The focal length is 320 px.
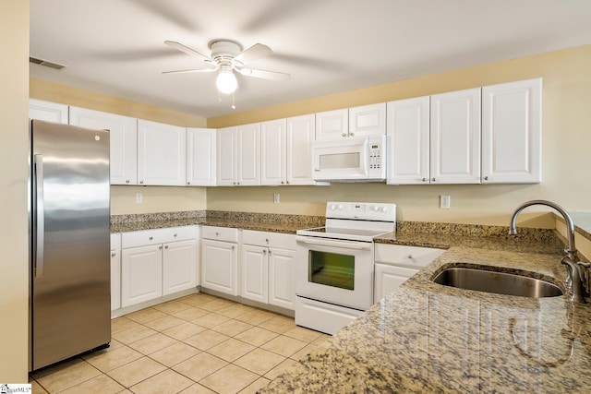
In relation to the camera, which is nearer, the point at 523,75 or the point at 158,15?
the point at 158,15

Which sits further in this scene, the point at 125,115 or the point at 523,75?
the point at 125,115

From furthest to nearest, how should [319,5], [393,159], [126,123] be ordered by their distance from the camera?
[126,123] → [393,159] → [319,5]

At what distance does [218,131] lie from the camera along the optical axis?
4184mm

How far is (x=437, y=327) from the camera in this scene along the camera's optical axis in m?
0.87

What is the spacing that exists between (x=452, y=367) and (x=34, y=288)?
2.59 m

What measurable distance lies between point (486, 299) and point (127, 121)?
365 centimetres

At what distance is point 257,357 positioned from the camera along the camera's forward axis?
2480 millimetres

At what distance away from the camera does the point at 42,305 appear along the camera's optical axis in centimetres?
221

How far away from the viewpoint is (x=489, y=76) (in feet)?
8.87

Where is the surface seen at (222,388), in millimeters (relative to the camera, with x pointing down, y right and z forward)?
(1259, -483, 2096)

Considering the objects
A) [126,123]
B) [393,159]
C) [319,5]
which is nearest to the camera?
[319,5]

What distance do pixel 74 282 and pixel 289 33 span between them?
241 centimetres

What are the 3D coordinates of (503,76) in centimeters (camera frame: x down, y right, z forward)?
(-101, 173, 265)

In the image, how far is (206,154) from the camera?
4168mm

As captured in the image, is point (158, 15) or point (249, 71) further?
point (249, 71)

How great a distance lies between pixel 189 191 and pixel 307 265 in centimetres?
231

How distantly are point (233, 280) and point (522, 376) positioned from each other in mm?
3288

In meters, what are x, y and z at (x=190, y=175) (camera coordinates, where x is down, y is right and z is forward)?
(-0.27, -1.34, 4.08)

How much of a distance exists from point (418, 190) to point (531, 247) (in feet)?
3.38

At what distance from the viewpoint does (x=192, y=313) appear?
3363 mm

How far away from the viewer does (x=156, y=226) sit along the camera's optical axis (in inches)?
139

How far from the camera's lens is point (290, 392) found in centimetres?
58
